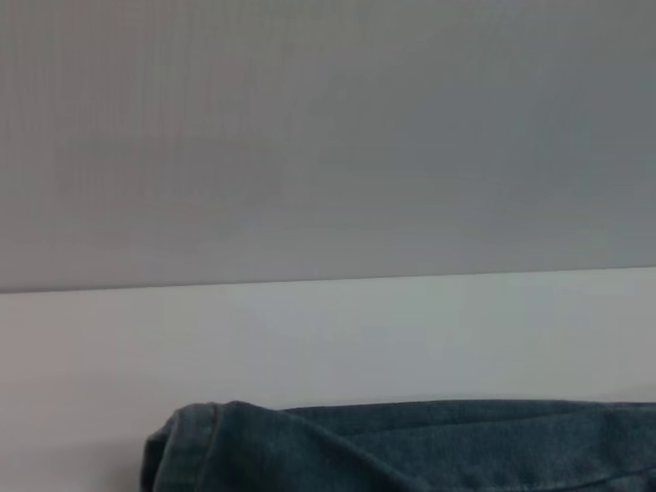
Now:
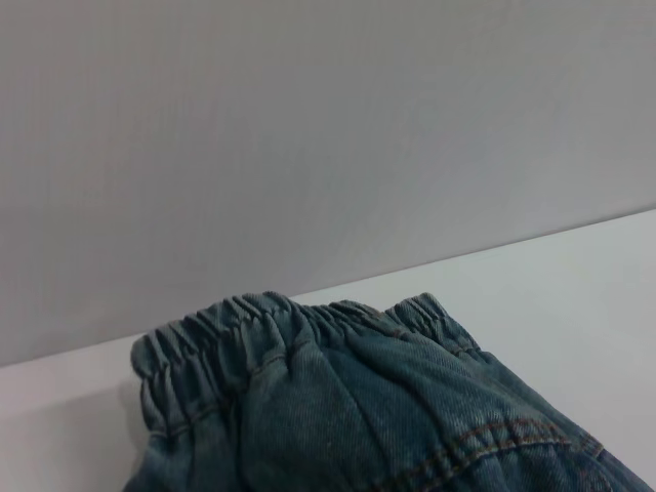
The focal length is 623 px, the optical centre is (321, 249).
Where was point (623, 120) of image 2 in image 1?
out of view
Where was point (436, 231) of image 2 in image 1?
out of view
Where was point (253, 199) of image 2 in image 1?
[589, 181]
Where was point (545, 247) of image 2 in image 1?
out of view
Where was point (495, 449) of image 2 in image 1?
out of view
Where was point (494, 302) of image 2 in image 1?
out of view
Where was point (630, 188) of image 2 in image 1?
out of view
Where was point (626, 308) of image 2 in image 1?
out of view
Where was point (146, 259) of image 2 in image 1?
[493, 216]
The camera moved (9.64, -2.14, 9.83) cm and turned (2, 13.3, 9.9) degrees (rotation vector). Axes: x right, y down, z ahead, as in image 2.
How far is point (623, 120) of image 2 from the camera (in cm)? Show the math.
Same point in image 1: out of view, so can't triangulate
Depth by eye ≈ 44.7 cm
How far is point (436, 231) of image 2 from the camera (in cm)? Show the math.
Same point in image 1: out of view, so can't triangulate
Depth by eye ≈ 41.8 cm
